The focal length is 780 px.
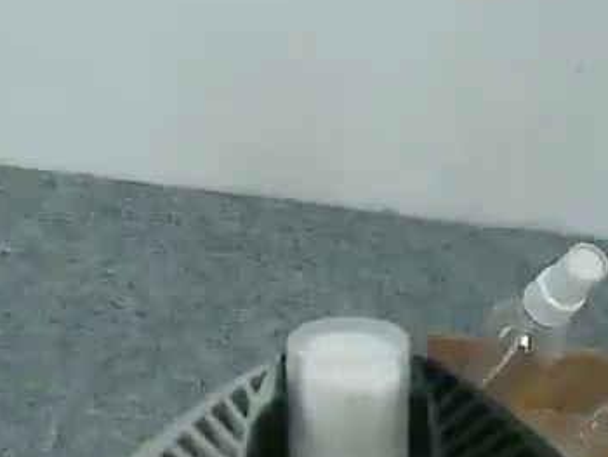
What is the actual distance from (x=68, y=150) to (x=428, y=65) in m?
0.221

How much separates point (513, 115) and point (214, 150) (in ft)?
0.630

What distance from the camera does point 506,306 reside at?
35.9 cm

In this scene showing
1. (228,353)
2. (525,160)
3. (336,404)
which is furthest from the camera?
(525,160)

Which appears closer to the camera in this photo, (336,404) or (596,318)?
(336,404)

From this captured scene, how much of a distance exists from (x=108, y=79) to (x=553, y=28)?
26.0cm

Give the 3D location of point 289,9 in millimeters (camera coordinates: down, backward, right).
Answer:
(-120, -440, -8)

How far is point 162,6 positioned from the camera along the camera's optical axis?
434 mm

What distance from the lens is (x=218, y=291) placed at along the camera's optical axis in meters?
0.453

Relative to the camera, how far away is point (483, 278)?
1.682ft

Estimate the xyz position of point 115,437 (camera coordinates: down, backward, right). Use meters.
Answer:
(0.096, -0.371, -0.086)

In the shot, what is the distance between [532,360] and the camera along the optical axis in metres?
0.378

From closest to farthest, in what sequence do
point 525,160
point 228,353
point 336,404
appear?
1. point 336,404
2. point 228,353
3. point 525,160

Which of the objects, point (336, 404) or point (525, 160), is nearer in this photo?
point (336, 404)

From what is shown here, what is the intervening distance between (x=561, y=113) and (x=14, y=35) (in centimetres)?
32.6

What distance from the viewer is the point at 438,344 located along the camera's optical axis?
0.391 m

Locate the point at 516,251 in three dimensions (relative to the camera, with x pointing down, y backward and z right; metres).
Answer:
(0.016, -0.544, 0.151)

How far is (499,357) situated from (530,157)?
0.190 metres

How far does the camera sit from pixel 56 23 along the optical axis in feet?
1.434

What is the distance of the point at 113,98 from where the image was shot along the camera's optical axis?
470mm

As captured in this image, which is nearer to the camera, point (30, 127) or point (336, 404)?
point (336, 404)

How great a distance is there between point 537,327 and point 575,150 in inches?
8.81

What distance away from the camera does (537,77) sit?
48.2cm
